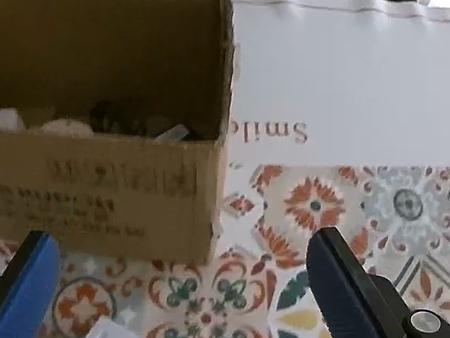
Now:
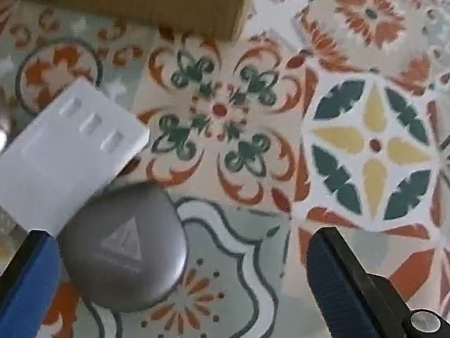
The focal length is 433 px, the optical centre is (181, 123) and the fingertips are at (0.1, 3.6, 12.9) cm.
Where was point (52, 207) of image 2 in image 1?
out of view
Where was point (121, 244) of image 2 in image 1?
out of view
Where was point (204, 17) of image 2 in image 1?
[183, 254]
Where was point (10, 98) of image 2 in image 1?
[51, 331]
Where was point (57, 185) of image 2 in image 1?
out of view
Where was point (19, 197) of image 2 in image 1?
out of view
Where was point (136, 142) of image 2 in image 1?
out of view
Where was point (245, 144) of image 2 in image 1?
out of view
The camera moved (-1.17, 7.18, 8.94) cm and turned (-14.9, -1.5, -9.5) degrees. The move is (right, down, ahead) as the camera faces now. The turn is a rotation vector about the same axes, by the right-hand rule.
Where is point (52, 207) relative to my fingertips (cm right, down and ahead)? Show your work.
In image 1: out of view, so can't triangulate
Depth ≈ 18.8 cm
Right of the camera ≈ -5.9 cm
Down from the camera ≈ 3.8 cm
Offset = (right, down, depth) - fingertips = (-5.9, 3.8, 18.8) - (0.1, 3.6, 12.9) = (-6.0, 0.2, 5.9) cm
Between the fingers? no
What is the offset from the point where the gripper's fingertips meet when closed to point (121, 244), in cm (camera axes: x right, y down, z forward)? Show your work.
In image 1: out of view, so can't triangulate
Depth ≈ 17.3 cm
Right of the camera ≈ -2.5 cm
Down from the camera ≈ 5.0 cm
Offset = (right, down, depth) - fingertips = (-2.5, 5.0, 17.3) - (0.1, 3.6, 12.9) = (-2.6, 1.4, 4.4) cm
Between the fingers? no
